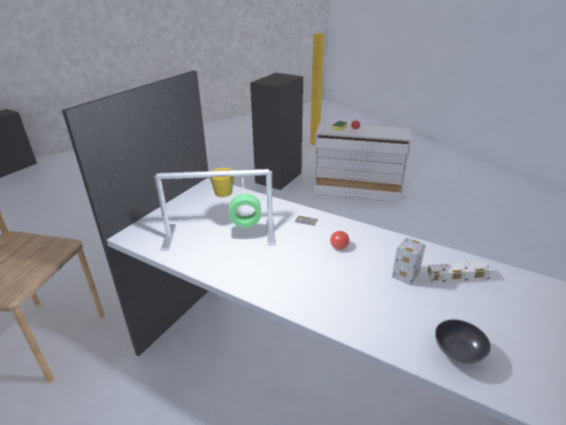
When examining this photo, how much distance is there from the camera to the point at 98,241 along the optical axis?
2.618 meters

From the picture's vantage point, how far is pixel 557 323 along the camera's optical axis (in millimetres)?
1149

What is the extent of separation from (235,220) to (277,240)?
0.581 feet

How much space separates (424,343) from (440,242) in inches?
63.96

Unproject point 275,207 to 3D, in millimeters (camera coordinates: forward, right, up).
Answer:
(1701, -32, 21)

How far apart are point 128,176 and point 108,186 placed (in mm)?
93

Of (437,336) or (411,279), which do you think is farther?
(411,279)

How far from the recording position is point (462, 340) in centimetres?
109.4

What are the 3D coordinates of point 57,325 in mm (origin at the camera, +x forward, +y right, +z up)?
(2012, -1122, -562)

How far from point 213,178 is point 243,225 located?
0.201 meters

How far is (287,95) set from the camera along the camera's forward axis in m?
2.878

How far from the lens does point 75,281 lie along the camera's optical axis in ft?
7.518

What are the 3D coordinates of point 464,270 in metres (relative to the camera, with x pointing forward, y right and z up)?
(1.289, 0.580, -0.185)

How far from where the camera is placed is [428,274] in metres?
1.322

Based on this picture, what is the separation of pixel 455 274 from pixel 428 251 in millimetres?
164

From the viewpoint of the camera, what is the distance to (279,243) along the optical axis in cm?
148.3

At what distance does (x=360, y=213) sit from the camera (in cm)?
287.7

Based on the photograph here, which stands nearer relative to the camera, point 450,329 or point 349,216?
point 450,329

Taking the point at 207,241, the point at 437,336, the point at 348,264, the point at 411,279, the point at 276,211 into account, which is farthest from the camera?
the point at 276,211

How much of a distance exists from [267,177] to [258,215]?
141mm

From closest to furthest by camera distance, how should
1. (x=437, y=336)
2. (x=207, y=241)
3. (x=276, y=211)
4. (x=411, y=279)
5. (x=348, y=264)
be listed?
(x=437, y=336), (x=411, y=279), (x=348, y=264), (x=207, y=241), (x=276, y=211)

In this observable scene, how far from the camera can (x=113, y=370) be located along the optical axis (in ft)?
5.863
